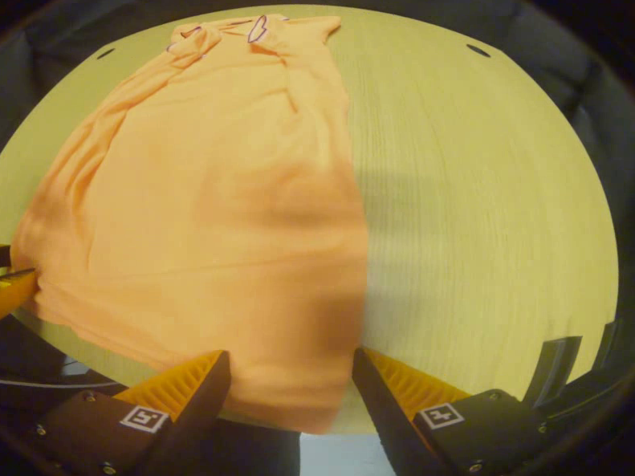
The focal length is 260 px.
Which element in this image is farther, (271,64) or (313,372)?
(271,64)

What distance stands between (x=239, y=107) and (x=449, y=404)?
0.233 metres

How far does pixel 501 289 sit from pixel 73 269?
0.974 feet

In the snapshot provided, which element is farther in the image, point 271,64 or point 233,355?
point 271,64

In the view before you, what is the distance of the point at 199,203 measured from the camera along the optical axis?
0.141 metres

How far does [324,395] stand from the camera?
117 millimetres

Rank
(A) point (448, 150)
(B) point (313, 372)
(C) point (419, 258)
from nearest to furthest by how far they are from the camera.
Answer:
(B) point (313, 372) < (C) point (419, 258) < (A) point (448, 150)

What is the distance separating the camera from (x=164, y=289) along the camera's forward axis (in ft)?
0.414

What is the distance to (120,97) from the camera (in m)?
0.159

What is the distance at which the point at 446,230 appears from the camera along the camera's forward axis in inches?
5.76

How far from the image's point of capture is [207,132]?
0.157 meters

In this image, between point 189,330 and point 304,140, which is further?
point 304,140

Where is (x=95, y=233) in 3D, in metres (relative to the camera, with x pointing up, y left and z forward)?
(0.005, 0.151, 0.128)

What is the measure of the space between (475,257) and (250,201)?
14.4 cm

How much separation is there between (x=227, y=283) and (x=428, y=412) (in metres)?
0.118

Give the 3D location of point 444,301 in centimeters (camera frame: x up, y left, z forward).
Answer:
(-4.1, -7.5, 13.3)

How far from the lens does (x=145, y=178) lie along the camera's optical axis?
143 mm

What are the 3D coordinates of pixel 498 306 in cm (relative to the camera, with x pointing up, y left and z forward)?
(-4.8, -12.0, 13.3)

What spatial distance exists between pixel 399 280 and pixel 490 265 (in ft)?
0.227

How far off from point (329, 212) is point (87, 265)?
0.168 meters

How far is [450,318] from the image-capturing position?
130mm

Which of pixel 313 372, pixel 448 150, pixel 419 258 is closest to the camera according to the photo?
pixel 313 372

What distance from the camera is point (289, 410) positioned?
4.47 inches
